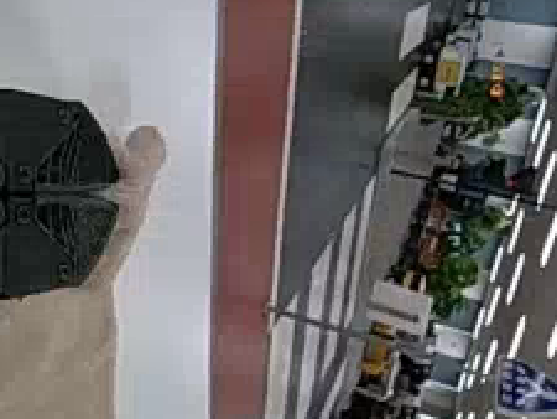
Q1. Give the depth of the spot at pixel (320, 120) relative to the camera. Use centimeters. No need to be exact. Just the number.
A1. 396

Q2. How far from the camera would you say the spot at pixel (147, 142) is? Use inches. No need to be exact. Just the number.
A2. 18

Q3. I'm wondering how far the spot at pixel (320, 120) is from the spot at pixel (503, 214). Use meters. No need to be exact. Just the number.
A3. 10.73

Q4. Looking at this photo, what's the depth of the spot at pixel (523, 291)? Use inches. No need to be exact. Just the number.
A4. 378

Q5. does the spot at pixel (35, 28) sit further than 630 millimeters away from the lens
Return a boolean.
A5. false

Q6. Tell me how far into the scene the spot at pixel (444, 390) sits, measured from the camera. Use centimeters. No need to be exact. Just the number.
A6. 1228

